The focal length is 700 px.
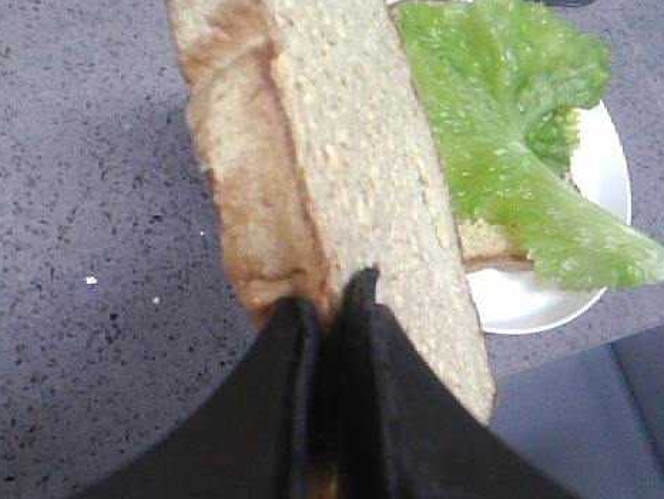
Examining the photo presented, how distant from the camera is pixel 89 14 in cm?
29.3

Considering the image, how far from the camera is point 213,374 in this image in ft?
0.88

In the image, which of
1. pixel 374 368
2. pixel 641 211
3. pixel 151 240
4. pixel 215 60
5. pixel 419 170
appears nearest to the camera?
pixel 374 368

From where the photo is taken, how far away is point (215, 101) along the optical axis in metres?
0.12

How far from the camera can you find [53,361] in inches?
9.73

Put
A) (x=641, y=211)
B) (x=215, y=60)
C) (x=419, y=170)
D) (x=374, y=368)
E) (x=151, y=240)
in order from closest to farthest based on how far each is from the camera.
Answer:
(x=374, y=368)
(x=215, y=60)
(x=419, y=170)
(x=151, y=240)
(x=641, y=211)

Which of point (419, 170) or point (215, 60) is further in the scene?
point (419, 170)

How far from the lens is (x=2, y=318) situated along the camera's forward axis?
0.803 ft

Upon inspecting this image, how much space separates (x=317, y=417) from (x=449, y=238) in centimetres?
7.6

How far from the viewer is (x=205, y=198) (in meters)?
0.29

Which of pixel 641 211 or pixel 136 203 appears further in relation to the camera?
pixel 641 211

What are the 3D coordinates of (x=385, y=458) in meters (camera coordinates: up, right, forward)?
(-0.022, 0.006, 0.078)

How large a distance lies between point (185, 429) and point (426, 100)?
25.1 cm

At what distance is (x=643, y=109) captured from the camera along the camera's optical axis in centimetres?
41.8

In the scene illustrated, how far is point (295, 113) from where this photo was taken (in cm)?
11.8

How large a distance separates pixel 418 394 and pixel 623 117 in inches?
14.50

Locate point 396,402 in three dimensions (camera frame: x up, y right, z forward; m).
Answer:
(-0.019, 0.008, 0.087)

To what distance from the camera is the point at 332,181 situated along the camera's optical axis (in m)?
0.13

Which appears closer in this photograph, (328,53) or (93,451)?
(328,53)

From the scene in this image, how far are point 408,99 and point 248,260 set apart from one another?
0.07 m

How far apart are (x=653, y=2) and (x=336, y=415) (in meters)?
0.45

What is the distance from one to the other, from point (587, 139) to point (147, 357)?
0.25 metres

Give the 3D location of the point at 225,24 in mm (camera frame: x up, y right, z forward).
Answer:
(38, -18, 117)
